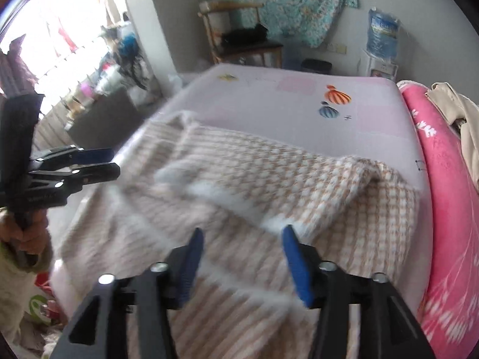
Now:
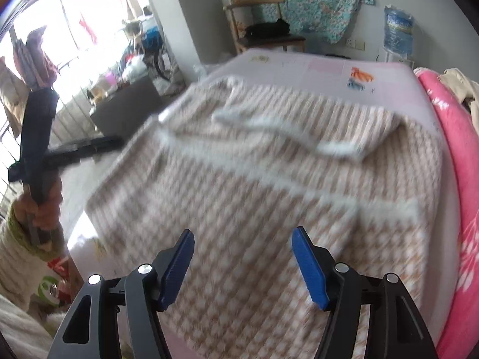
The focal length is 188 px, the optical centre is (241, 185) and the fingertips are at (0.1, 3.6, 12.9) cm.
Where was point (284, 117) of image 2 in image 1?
[230, 180]
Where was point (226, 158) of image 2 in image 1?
[169, 233]
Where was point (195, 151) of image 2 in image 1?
[141, 222]
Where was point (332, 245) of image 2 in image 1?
[255, 341]
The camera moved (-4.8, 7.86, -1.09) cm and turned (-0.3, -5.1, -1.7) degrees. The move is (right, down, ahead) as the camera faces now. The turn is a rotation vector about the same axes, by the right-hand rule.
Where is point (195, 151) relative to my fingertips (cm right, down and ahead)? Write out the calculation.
Same point in image 1: (141, 222)
Lens distortion: noticeable, but triangulation still works here
Corrected for the turn = (141, 222) rotated by (0.3, 5.1, 1.7) degrees = (161, 217)
Disparity in y = 217 - 151 = 66 px
Pixels from centre = 217 - 185 = 32 px
Depth = (focal length * move down - pixels from centre * move ahead) / disparity = (188 * 7.86 - 32 * (-1.09)) / 66 = (1477.68 - (-34.88)) / 66 = 1512.56 / 66 = 22.9 cm
Right of the camera ~ -5.8 cm
Down from the camera ~ -4.3 cm
From the fingertips = (right, down, depth) - fingertips = (-5.8, -4.3, 22.9) - (0.1, 3.6, 12.9) = (-5.9, -7.9, 10.0) cm
Would the fingertips close on that exact spot? no
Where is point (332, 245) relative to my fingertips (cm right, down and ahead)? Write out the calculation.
Same point in image 1: (255, 341)
Lens distortion: too large to triangulate
Depth by eye ~ 12.6 cm
Right of the camera ~ 6.9 cm
Down from the camera ~ 4.6 cm
From the fingertips = (right, down, depth) - fingertips = (6.9, 4.6, 12.6) - (0.1, 3.6, 12.9) = (6.8, 1.0, -0.3) cm
Would the fingertips close on that exact spot? no
